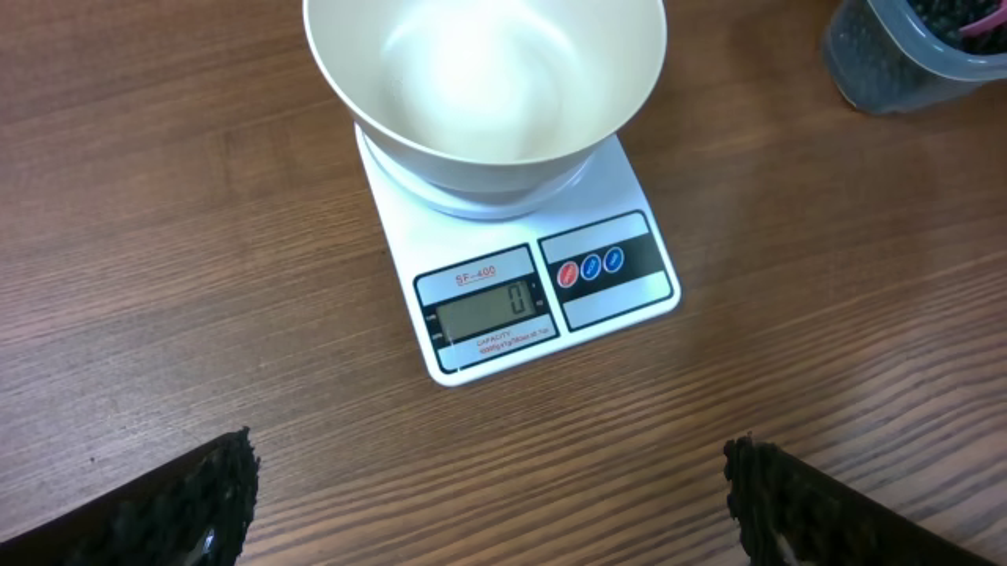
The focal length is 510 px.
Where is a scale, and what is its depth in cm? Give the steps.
Position in the image: (537, 269)
Opposite edges: (395, 260), (638, 183)
Size in pixels = √((638 - 395)² + (260 - 183)²) = 255 px
Real size ≈ 14.9 cm
Distance from the camera = focal length · real size / size in pixels = 510 · 14.9 / 255 = 29.8 cm
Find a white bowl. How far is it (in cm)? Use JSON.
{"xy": [488, 87], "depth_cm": 29.3}
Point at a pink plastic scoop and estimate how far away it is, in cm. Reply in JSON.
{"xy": [977, 29], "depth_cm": 29.7}
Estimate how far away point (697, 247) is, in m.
0.324
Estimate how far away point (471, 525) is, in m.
0.265
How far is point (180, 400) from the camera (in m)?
0.268
